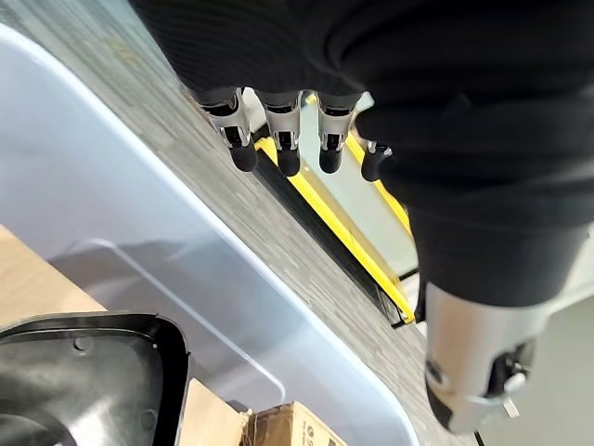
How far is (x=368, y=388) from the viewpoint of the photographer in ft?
1.18

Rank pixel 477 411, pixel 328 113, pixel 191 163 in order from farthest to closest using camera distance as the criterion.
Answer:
1. pixel 191 163
2. pixel 328 113
3. pixel 477 411

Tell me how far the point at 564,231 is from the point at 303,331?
0.982 feet

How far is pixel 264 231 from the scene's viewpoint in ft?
4.04

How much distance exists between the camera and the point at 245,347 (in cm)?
32.5

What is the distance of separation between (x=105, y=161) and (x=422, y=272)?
0.916 ft

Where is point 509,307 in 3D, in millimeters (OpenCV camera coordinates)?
(45, 15, 64)

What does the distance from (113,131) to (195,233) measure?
0.11m

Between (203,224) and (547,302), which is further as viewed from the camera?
(203,224)

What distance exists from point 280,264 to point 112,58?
3.163 feet

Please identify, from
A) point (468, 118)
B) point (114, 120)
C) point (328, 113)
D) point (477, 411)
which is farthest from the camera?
point (114, 120)

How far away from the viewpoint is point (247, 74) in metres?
0.08

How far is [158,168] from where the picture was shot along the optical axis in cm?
26.6

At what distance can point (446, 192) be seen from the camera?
0.06 m

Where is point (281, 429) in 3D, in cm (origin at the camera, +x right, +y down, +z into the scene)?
(-2.0, 16.9, 26.1)

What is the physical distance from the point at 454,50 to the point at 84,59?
1.22 meters

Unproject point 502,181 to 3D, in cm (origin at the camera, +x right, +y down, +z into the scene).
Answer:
(3.7, -1.1, 5.5)

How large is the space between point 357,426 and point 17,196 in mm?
422

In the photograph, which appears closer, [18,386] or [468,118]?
[468,118]

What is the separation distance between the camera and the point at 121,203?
0.27 meters

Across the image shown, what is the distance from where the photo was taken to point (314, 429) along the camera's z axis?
0.28m

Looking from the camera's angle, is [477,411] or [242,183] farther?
[242,183]

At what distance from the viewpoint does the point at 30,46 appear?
0.618 feet
